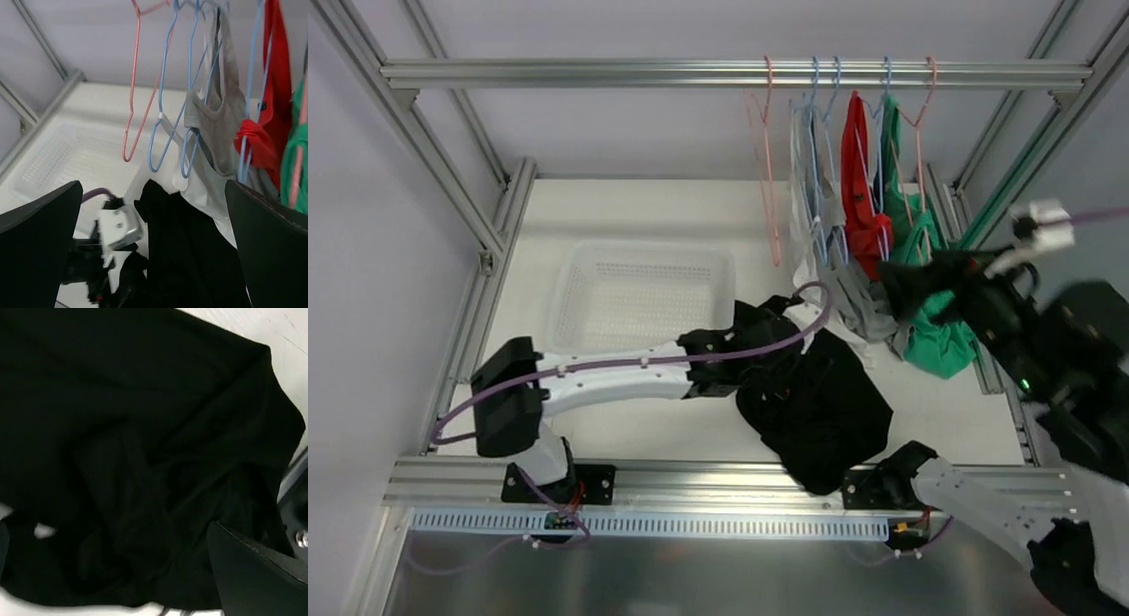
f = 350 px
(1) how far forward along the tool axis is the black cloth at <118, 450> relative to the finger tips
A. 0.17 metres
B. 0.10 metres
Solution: B
